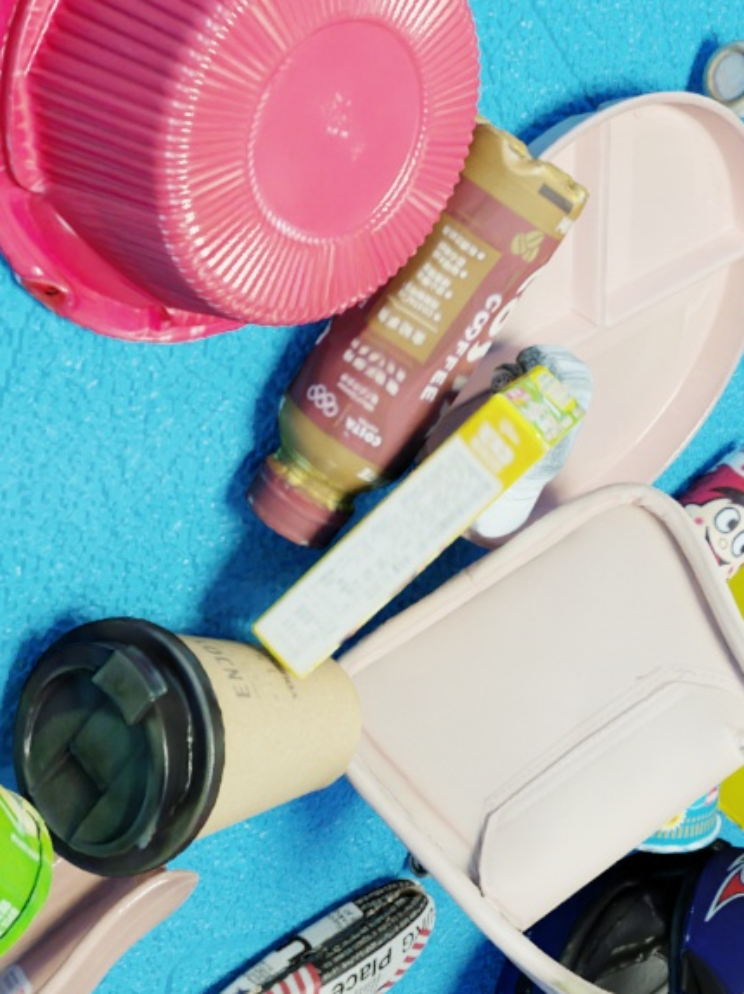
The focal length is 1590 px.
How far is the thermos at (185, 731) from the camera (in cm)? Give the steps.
Edge pixels: (11, 742), (359, 742)
Actual size parallel to the image plane: about 13.5 cm
Apparent size = 359 - 11 = 348 px
Distance from the camera = focal length * actual size / apparent size = 1590 * 13.5 / 348 = 61.7 cm
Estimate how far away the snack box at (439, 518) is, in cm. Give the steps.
Edge pixels: (273, 657), (565, 382)
Actual size parallel to the image plane: about 16.1 cm
Apparent size = sqrt((565 - 273)^2 + (657 - 382)^2) = 401 px
Distance from the camera = focal length * actual size / apparent size = 1590 * 16.1 / 401 = 63.8 cm
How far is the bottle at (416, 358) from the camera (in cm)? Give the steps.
Edge pixels: (537, 158), (271, 526)
Actual size parallel to the image plane: about 17.5 cm
Apparent size = sqrt((537 - 271)^2 + (526 - 158)^2) = 454 px
Distance from the camera = focal length * actual size / apparent size = 1590 * 17.5 / 454 = 61.3 cm
